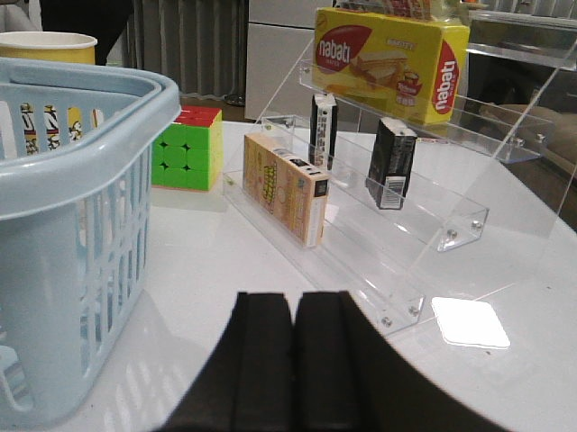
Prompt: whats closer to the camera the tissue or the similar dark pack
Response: The tissue, by the look of it.

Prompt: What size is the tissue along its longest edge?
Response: Best guess, 81 mm.

